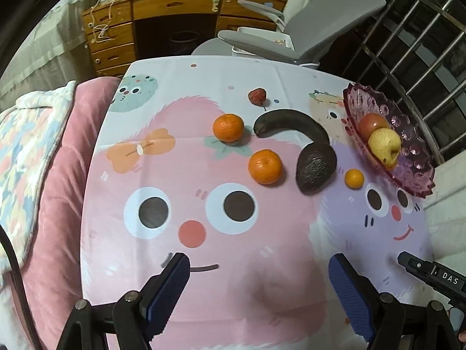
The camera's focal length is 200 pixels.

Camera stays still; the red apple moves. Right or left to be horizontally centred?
left
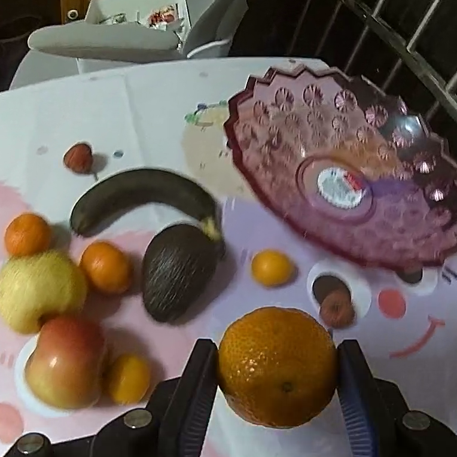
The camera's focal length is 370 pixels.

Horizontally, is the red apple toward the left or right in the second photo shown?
left
